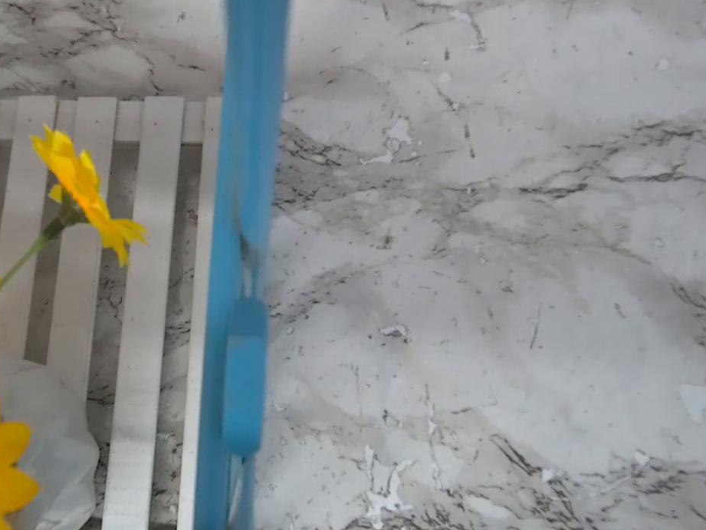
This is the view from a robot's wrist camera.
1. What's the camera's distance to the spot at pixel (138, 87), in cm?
25.0
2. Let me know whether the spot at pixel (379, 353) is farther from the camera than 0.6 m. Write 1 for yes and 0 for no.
0
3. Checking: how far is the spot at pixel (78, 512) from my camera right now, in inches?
7.1
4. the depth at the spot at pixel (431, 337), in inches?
9.9
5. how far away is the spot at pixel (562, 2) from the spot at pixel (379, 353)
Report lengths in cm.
19.1
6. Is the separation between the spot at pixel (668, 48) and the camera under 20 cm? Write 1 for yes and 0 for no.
0
